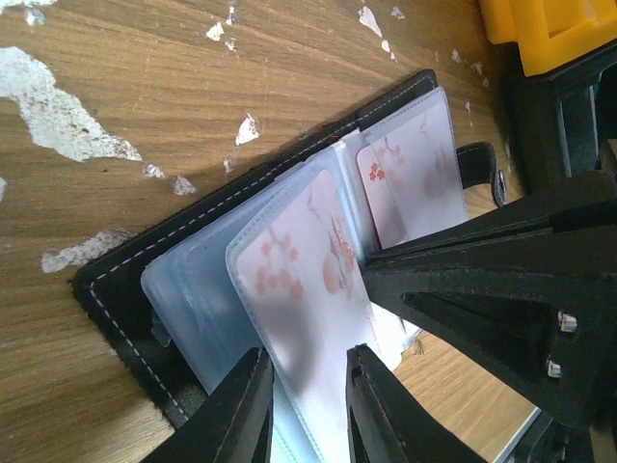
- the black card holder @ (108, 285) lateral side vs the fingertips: Left
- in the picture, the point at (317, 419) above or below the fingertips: Below
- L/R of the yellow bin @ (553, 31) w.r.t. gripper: Right
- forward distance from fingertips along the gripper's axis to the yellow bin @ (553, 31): 11.7 cm
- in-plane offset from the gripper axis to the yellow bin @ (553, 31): Right 10.8 cm, up 8.2 cm
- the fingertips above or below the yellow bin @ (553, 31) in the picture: Below
